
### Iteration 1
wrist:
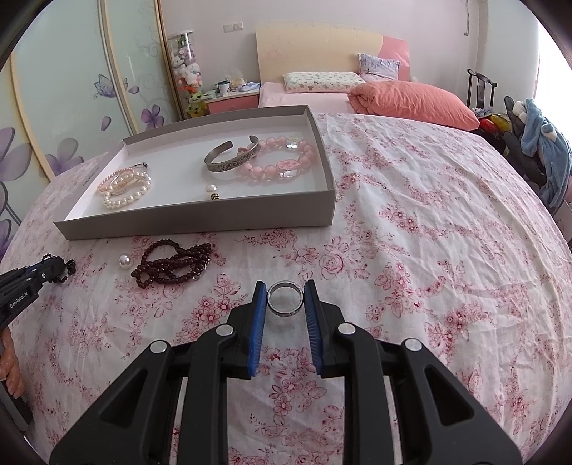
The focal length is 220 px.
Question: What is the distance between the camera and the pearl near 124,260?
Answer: Around 14.7 centimetres

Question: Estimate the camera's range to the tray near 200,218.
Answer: Around 15.6 centimetres


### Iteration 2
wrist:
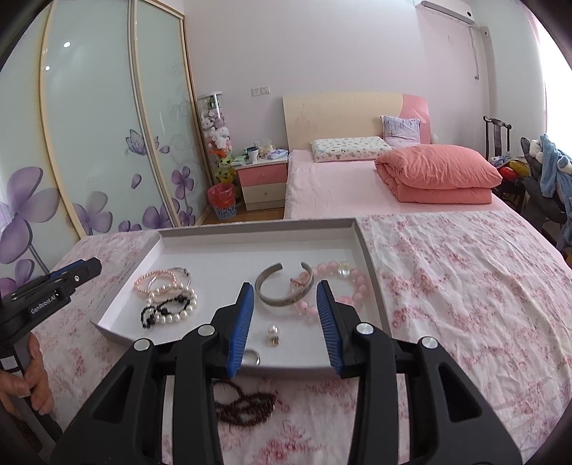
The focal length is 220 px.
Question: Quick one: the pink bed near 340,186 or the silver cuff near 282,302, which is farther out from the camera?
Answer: The pink bed

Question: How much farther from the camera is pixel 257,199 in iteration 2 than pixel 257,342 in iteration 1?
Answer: 193.6 centimetres

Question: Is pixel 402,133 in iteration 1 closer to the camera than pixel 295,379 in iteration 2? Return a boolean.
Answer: False

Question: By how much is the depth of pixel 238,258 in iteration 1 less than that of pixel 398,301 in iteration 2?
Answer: 5.0 centimetres

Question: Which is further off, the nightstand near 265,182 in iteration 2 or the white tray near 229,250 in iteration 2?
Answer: The nightstand

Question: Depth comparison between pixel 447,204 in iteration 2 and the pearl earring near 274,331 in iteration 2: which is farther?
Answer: Pixel 447,204 in iteration 2

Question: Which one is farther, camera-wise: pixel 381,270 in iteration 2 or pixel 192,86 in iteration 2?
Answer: Pixel 192,86 in iteration 2

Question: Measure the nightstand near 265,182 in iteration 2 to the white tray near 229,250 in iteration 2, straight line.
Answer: Around 167.4 centimetres

